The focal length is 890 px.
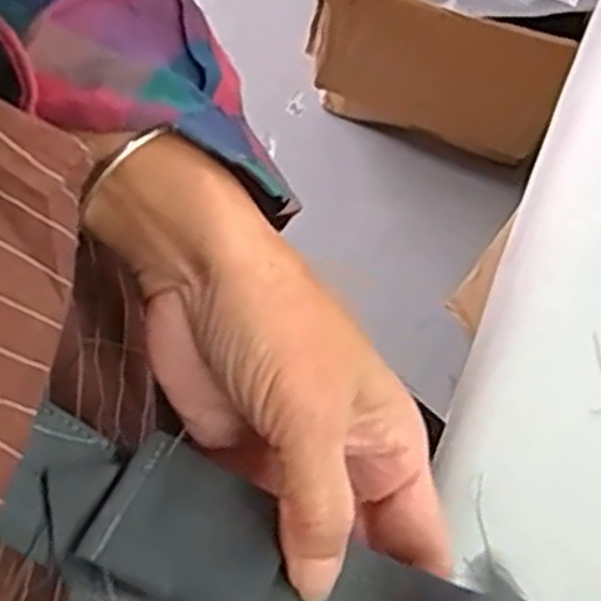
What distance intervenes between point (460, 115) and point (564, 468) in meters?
0.868

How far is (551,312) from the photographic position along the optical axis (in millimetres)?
358

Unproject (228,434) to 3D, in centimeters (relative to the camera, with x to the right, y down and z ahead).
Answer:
(-2.3, 4.3, 28.4)

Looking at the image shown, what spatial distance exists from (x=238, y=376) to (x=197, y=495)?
3.9 centimetres

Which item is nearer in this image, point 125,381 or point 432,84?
point 125,381

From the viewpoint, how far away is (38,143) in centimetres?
19.8

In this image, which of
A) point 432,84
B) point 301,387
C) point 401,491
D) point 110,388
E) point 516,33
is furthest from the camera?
point 432,84

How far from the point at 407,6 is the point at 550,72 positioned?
0.628 ft

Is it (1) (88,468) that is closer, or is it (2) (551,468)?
(1) (88,468)

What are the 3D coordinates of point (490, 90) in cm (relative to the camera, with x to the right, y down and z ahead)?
(23.2, -25.8, 109.7)

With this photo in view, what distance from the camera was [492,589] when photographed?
0.853 feet

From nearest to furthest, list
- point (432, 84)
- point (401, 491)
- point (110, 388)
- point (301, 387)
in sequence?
point (301, 387)
point (401, 491)
point (110, 388)
point (432, 84)

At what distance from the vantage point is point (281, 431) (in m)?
0.245

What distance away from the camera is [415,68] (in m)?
1.132

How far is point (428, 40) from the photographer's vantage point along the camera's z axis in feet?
3.603

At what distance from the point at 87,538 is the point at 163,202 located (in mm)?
103

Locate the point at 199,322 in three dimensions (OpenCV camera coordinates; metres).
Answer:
(-0.031, 0.007, 0.265)

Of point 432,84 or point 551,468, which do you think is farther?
point 432,84

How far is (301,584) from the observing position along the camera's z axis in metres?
0.255

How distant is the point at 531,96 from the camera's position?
3.505 ft

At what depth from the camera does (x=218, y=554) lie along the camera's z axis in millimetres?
253

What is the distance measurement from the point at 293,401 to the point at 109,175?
99mm

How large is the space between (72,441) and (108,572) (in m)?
0.045
